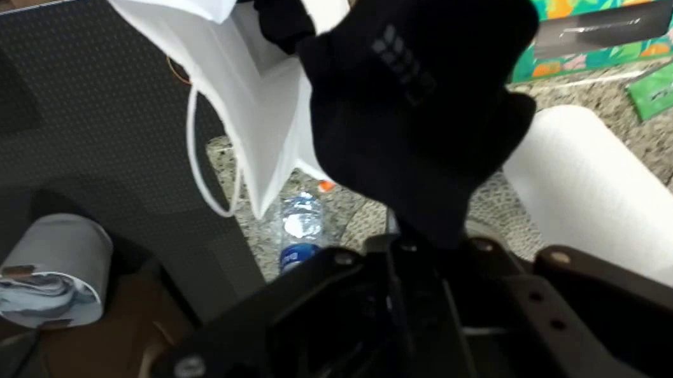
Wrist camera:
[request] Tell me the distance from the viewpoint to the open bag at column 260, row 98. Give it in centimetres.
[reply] 57.9 cm
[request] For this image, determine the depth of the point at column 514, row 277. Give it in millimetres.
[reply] 106 mm
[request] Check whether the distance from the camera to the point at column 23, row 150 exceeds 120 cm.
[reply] yes
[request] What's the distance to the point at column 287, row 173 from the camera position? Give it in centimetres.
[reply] 43.4 cm
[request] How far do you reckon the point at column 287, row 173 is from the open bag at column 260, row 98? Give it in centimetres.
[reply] 18.2 cm
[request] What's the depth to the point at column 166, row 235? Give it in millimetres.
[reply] 2025 mm
